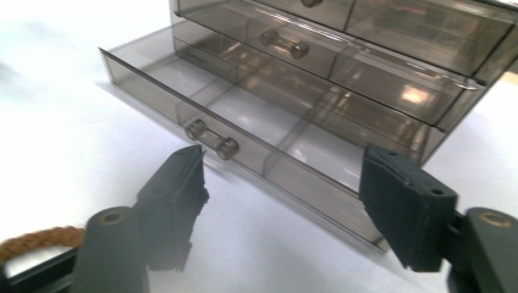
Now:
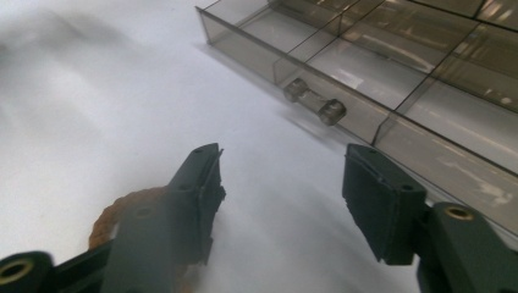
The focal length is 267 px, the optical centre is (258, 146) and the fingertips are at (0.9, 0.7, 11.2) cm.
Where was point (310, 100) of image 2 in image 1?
[210, 138]
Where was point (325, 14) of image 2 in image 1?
[224, 65]
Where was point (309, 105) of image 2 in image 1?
[208, 143]
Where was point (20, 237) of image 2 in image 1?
out of view
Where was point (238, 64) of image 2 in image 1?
[143, 104]
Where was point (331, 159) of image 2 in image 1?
[230, 190]
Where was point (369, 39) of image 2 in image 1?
[261, 89]
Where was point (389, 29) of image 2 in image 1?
[277, 82]
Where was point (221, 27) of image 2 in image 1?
[126, 69]
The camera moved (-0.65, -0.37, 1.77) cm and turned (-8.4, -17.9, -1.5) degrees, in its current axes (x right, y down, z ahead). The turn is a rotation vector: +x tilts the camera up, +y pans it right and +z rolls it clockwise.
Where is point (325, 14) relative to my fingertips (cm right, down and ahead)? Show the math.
In image 1: (224, 65)
Lens distortion: small, but there's too little parallax to triangulate reliably
Estimated depth ≈ 19.4 cm
Right of the camera = (x - centre x) · depth / focal length = (325 - 258) · 19.4 / 267 = 4.9 cm
Down from the camera = (y - centre y) · depth / focal length = (14 - 146) · 19.4 / 267 = -9.6 cm
From the fingertips = (right, down, depth) - fingertips = (4.9, -9.6, 19.4) - (0.9, 0.7, 11.2) = (4.0, -10.3, 8.2) cm
Between the fingers? no
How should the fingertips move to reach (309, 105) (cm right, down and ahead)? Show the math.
In image 1: (208, 143)
Lens distortion: small
Corrected for the turn = (208, 143) rotated by (8.4, 17.9, 1.5) degrees = (293, 103)
Shift in x = 293 - 309 = -16 px
Pixels from centre = 293 - 258 = 35 px
Depth = (focal length · move right - pixels from centre · move ahead) / shift = (267 · (-0.65) - 35 · 1.77) / (-16) = (-173.55 - 61.95) / (-16) = -235.5 / (-16) = 14.7 cm
Right of the camera = (x - centre x) · depth / focal length = (309 - 258) · 14.7 / 267 = 2.8 cm
Down from the camera = (y - centre y) · depth / focal length = (105 - 146) · 14.7 / 267 = -2.3 cm
From the fingertips = (right, down, depth) - fingertips = (2.8, -2.3, 14.7) - (0.9, 0.7, 11.2) = (1.9, -3.0, 3.5) cm
Between the fingers? no
